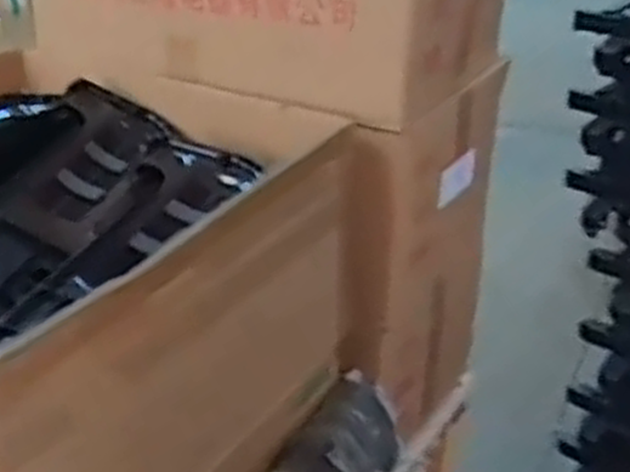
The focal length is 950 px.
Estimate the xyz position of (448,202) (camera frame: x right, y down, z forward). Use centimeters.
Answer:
(16.7, -4.6, 129.6)

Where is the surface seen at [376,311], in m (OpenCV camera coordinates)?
(0.071, 0.092, 1.216)

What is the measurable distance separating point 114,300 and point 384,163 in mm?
450

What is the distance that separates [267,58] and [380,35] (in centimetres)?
14.6

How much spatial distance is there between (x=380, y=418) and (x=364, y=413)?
2.6 cm

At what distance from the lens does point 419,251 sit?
1274mm

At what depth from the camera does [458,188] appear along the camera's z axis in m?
1.297

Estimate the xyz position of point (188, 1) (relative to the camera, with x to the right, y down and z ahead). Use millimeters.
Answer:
(-155, -287, 1144)

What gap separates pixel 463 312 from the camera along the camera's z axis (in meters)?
1.490

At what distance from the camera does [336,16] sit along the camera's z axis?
41.78 inches

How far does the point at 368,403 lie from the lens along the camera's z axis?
1.174 m

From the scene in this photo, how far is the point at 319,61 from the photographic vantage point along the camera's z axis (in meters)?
1.093

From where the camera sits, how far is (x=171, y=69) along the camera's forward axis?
1.181 m

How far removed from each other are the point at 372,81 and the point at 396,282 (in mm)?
283

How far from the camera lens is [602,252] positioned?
1725mm

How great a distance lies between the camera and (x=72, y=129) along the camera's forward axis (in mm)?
1129

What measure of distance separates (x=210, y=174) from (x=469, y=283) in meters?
0.568
